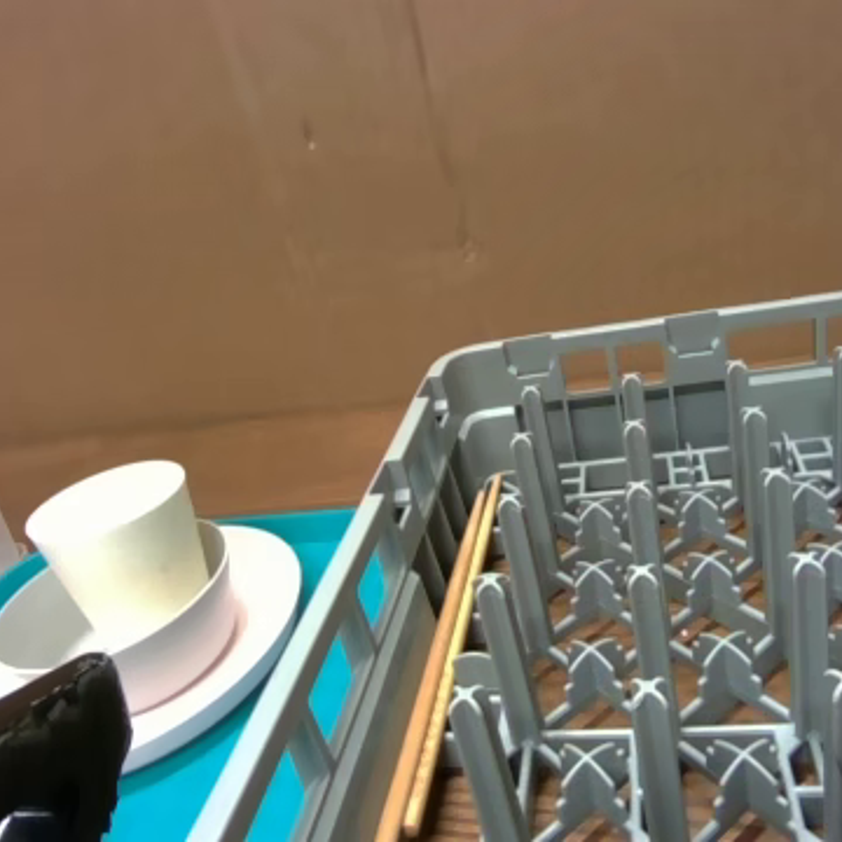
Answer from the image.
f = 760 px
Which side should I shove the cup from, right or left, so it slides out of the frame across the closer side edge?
right

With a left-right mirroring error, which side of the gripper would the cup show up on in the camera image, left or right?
right

